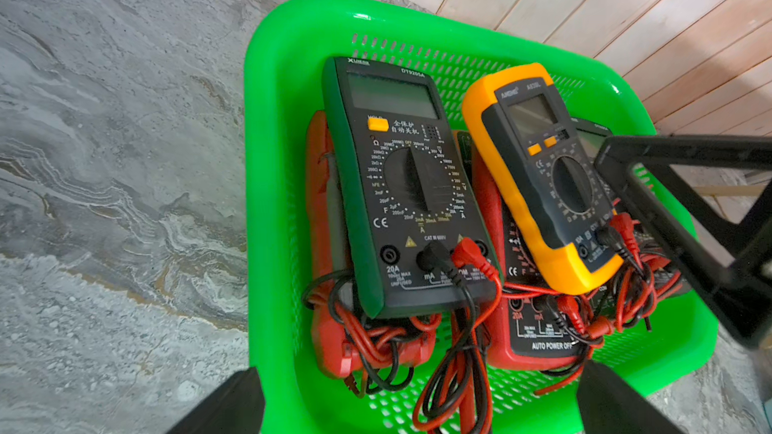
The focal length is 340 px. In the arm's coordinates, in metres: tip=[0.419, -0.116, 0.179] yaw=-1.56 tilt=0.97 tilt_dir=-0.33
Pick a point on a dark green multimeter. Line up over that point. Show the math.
Dark green multimeter: at (410, 200)
Going straight down, the gripper lands at: (333, 365)
Gap right in the picture ≈ 0.025 m
Gap up in the picture ≈ 0.078 m
Picture right, in the arm's axes = (cos(yaw), sin(yaw)) = (cos(-1.56), sin(-1.56)) = (0.011, -1.000)
Picture up, in the arm's axes = (-sin(yaw), cos(yaw)) = (1.000, 0.011)
Move = gap right · picture right + gap up · picture up = 0.025 · (0.011, -1.000) + 0.078 · (1.000, 0.011) = (0.078, -0.024) m
Target = tip + move = (0.419, -0.116) + (0.078, -0.024) = (0.497, -0.140) m
Length of the move = √(0.078² + (-0.024)²) = 0.082 m
Lined up before moving (within 0.02 m)? 0.082 ≥ 0.02, so no
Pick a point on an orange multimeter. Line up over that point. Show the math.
Orange multimeter: at (524, 134)
Going straight down, the gripper lands at: (333, 365)
Gap right in the picture ≈ 0.089 m
Gap up in the picture ≈ 0.121 m
Picture right, in the arm's axes = (cos(yaw), sin(yaw)) = (cos(-1.56), sin(-1.56)) = (0.011, -1.000)
Picture up, in the arm's axes = (-sin(yaw), cos(yaw)) = (1.000, 0.011)
Move = gap right · picture right + gap up · picture up = 0.089 · (0.011, -1.000) + 0.121 · (1.000, 0.011) = (0.122, -0.088) m
Target = tip + move = (0.419, -0.116) + (0.122, -0.088) = (0.541, -0.204) m
Length of the move = √(0.122² + (-0.088)²) = 0.150 m
Lined up before moving (within 0.02 m)? 0.150 ≥ 0.02, so no
